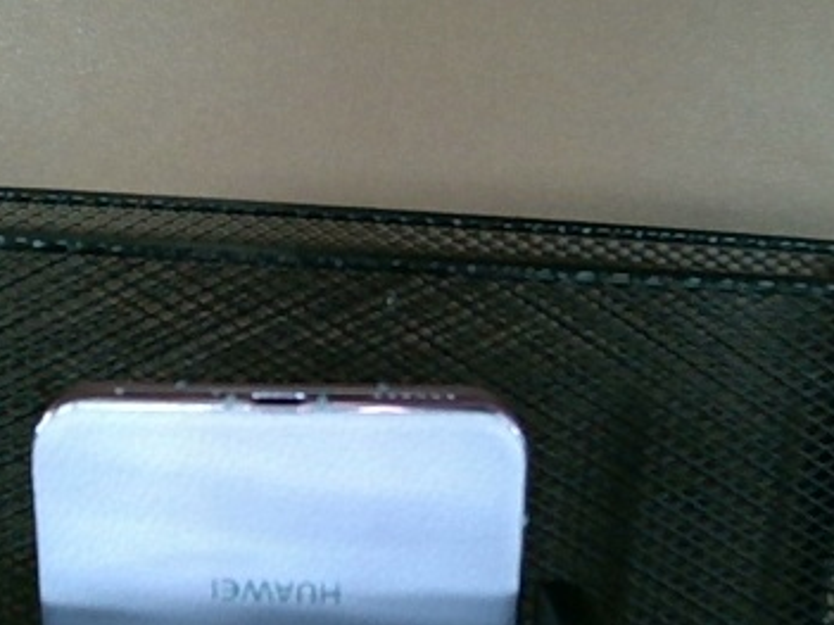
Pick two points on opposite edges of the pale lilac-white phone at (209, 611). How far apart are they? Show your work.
True size ≈ 7.0 cm
Endpoints: (41, 611), (514, 611)
Size in pixels = 514 − 41 = 473 px
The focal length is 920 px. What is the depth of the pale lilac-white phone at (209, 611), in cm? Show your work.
Depth = focal length × true size / size in pixels = 920 × 7.0 / 473 = 13.6 cm
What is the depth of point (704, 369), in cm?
22.0
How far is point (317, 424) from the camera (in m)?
0.13
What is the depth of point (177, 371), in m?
0.22
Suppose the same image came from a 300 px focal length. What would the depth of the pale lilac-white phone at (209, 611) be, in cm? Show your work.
Depth = focal length × true size / size in pixels = 300 × 7.0 / 473 = 4.4 cm
